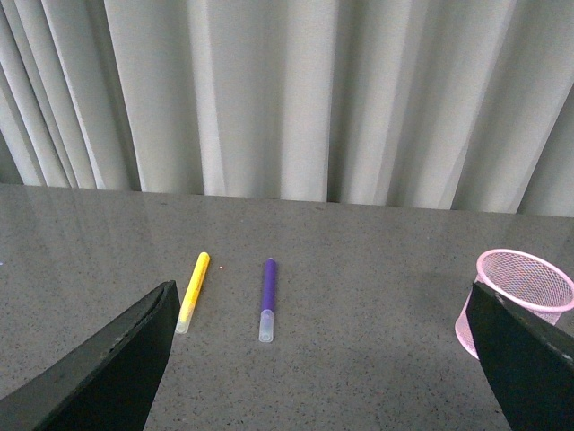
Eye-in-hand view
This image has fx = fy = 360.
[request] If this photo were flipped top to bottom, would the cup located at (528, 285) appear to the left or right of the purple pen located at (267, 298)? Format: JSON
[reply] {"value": "right"}
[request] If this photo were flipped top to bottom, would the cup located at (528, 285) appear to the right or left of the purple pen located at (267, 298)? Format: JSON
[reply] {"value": "right"}
